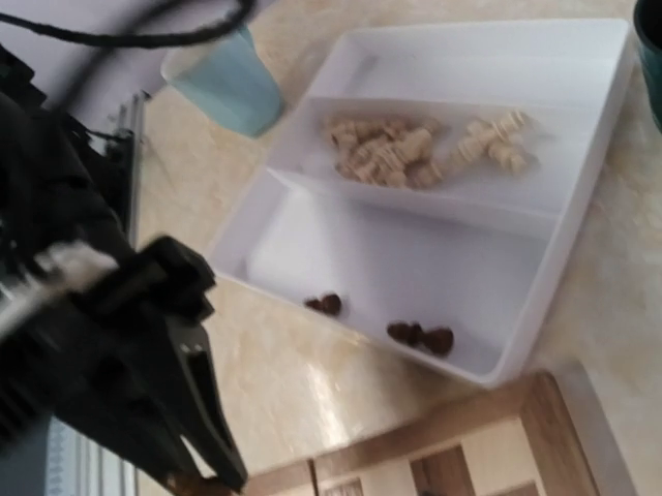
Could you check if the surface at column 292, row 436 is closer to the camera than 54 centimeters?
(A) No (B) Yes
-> (B) Yes
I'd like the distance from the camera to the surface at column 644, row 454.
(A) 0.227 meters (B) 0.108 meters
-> (A) 0.227 meters
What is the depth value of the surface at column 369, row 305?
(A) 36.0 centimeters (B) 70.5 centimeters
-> (A) 36.0 centimeters
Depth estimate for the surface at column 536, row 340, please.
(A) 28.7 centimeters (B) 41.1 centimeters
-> (A) 28.7 centimeters
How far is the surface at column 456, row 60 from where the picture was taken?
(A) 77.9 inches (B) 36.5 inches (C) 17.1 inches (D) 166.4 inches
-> (C) 17.1 inches
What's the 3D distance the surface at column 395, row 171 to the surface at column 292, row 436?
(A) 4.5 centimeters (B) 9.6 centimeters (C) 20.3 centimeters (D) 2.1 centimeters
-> (C) 20.3 centimeters
